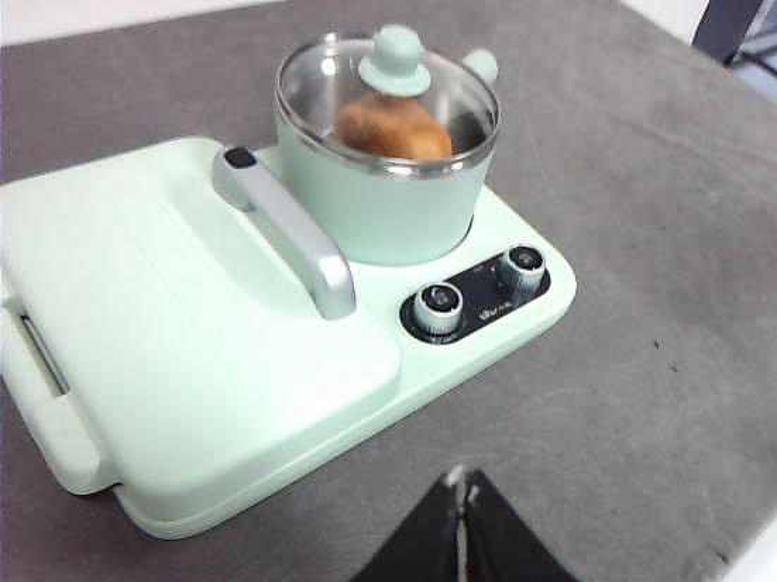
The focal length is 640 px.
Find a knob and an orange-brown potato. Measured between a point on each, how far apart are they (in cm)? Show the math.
Knob: pixel (437, 302), depth ≈ 43.5 cm
Orange-brown potato: pixel (377, 123), depth ≈ 44.9 cm
Difference in the image plane ≈ 13.3 cm
Depth difference = 44.9 − 43.5 = 1.4 cm
Distance = √(difference in the image plane² + depth difference²) = √(13.3² + 1.4²) = 13.4 cm
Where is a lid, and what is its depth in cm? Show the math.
Position in the image: (336, 69)
Edge pixels: (278, 70), (497, 125)
Apparent size = √((497 − 278)² + (125 − 70)²) = 226 px
True size ≈ 15.6 cm
Distance = focal length × true size / apparent size = 640 × 15.6 / 226 = 44.2 cm
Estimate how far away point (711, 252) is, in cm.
65.5
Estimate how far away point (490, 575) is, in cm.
8.6
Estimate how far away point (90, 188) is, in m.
0.42
